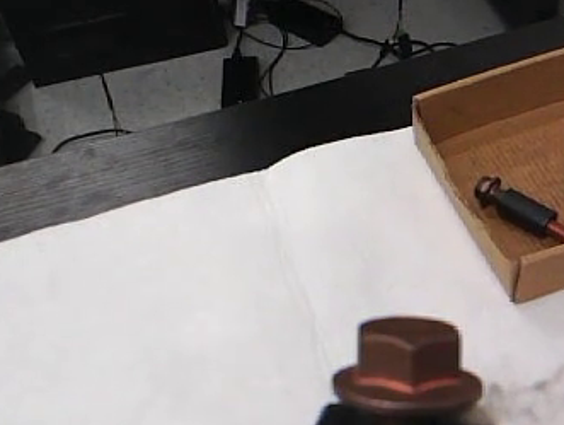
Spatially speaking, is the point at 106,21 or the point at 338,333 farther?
the point at 106,21

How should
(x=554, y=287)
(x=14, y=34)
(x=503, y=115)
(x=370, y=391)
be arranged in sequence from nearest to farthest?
(x=370, y=391)
(x=554, y=287)
(x=503, y=115)
(x=14, y=34)

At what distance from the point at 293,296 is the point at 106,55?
1.436m

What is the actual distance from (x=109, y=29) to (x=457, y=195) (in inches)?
56.18

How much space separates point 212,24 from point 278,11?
0.521 feet

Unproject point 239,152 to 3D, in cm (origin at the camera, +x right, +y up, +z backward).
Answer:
(-2.9, 4.1, -58.8)

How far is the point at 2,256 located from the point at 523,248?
1.050 feet

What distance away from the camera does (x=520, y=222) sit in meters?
0.496

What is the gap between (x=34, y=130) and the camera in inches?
68.90

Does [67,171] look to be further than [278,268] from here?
Yes

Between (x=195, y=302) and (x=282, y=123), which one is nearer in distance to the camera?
(x=195, y=302)

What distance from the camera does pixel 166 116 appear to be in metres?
1.733

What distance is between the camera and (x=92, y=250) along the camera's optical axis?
54.1 centimetres

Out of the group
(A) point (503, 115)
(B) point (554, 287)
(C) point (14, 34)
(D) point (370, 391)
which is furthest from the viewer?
(C) point (14, 34)

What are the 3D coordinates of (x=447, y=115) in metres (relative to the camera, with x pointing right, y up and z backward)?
(0.109, 0.065, -0.551)

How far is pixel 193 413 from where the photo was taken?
0.452 meters

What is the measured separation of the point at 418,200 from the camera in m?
0.531

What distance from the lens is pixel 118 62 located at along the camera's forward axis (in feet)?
6.052

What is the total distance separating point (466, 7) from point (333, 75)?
0.363 metres

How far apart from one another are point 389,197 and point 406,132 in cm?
6.2

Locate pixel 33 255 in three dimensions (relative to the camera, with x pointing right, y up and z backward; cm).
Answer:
(-15.2, -2.7, -54.5)

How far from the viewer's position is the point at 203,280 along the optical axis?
1.681ft

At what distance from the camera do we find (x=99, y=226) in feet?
1.818
